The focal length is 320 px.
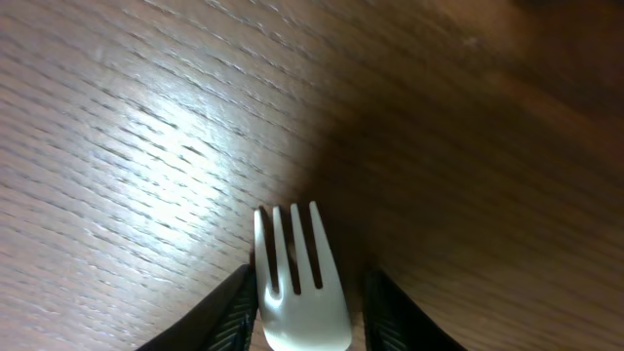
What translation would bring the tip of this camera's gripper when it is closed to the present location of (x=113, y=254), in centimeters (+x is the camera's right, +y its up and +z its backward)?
(-6.2, 0.9, -0.5)

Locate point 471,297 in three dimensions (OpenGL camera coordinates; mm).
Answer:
(52, -39, -100)

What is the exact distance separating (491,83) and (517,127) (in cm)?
1.3

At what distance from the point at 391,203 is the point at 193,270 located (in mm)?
65

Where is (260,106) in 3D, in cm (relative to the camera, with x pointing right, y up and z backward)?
(-1.2, 1.7, -7.9)

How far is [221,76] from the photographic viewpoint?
0.076 m

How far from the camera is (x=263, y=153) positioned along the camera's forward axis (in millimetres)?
84

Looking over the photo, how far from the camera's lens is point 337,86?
0.248ft

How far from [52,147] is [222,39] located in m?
0.058

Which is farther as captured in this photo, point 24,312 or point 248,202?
point 24,312

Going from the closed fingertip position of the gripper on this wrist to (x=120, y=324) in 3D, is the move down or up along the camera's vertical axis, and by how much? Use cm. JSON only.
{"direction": "down", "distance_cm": 1.9}

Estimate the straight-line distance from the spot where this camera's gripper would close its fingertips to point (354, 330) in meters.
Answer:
0.028

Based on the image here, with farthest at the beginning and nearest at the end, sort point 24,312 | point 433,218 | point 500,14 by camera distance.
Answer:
point 24,312 > point 433,218 > point 500,14

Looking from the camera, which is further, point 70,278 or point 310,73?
point 70,278

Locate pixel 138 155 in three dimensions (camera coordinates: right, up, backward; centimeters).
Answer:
(-4.6, 0.5, -8.6)

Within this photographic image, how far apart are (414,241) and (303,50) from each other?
61 mm

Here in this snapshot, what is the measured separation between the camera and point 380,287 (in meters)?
0.077

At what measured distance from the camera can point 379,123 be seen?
0.079m

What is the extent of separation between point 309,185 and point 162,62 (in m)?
0.048

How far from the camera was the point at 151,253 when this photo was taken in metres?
0.099

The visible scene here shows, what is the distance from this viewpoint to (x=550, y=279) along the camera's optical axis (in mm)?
95

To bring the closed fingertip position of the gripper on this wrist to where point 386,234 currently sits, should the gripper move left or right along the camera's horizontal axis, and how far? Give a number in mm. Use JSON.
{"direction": "right", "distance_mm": 23}

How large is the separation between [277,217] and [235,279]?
0.066 ft

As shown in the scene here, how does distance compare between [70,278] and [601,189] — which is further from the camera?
[70,278]

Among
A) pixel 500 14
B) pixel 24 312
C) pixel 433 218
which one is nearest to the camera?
pixel 500 14

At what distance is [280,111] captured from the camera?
0.079 meters

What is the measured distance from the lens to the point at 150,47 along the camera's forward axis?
0.244 feet
